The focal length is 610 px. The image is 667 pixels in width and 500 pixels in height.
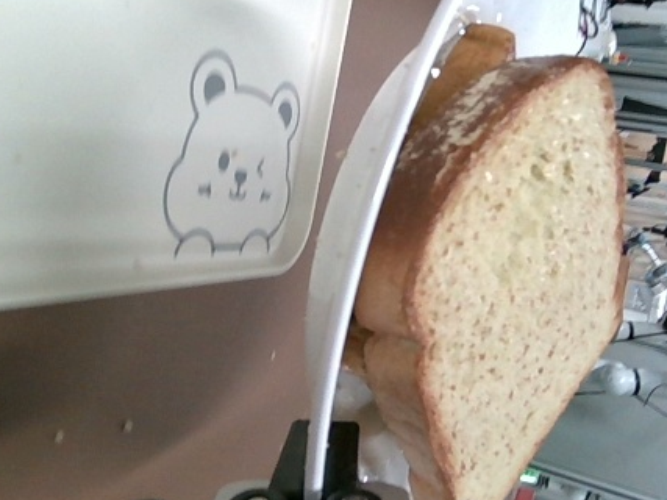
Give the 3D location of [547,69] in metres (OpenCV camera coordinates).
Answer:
(0.054, -0.046, 0.149)

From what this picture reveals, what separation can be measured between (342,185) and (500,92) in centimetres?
4.4

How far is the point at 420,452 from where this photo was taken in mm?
159

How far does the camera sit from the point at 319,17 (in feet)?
1.196

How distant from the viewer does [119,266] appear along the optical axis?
26.5 cm

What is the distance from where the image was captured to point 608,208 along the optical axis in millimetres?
190

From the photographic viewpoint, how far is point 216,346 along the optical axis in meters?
0.349

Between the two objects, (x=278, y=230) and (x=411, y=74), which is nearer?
(x=411, y=74)

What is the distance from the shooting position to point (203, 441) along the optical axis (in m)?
0.358

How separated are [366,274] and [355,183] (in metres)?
0.021

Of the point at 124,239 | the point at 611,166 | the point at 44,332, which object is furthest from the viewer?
the point at 124,239

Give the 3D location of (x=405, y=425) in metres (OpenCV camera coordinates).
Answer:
(0.018, 0.045, 0.155)

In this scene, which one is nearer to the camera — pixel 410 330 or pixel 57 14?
pixel 410 330

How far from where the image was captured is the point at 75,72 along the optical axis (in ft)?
0.735

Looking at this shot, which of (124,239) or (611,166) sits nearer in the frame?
(611,166)

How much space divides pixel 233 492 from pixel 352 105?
34.9 cm

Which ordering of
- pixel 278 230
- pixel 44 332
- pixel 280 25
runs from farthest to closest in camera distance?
pixel 278 230 → pixel 280 25 → pixel 44 332

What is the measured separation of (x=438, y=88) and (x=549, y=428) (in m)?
0.124

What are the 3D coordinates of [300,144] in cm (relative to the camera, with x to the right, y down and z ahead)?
(-2.0, -6.6, 38.0)

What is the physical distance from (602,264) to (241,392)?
251 mm

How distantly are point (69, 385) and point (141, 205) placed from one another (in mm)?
81

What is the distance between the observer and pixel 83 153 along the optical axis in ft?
0.773

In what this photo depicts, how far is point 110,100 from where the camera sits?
0.792 feet
